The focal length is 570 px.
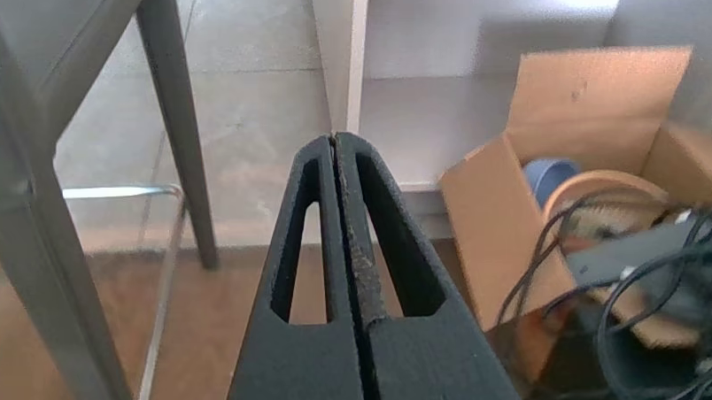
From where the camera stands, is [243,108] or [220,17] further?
[220,17]

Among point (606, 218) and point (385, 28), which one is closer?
point (606, 218)

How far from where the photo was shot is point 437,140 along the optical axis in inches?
41.21

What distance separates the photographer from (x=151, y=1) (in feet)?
2.10

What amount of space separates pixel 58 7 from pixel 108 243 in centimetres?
65.9

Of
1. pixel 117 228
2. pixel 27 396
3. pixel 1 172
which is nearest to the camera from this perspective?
pixel 1 172

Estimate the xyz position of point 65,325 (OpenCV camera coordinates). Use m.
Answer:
(-0.201, 0.087, 0.378)

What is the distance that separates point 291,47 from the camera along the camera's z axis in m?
1.53

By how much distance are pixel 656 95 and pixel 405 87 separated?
458mm

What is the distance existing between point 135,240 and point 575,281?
712 mm

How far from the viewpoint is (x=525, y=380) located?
822mm

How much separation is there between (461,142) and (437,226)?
15.6cm

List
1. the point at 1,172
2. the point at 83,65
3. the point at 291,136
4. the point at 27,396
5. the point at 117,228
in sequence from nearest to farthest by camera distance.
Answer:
1. the point at 1,172
2. the point at 83,65
3. the point at 27,396
4. the point at 117,228
5. the point at 291,136

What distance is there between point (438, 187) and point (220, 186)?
0.44 meters

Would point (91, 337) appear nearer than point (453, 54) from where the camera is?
Yes

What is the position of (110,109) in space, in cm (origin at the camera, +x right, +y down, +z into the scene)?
(-58.4, -21.5, 129.0)

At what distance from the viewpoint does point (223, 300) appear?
3.009ft

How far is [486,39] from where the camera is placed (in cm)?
118.2

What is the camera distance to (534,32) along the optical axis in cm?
118.2

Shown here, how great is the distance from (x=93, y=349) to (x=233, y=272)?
21.94 inches

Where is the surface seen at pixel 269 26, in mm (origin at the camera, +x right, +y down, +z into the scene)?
(-251, -505, 1617)

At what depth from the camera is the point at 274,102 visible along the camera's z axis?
1335 millimetres

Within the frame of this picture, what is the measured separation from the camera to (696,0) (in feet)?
3.12
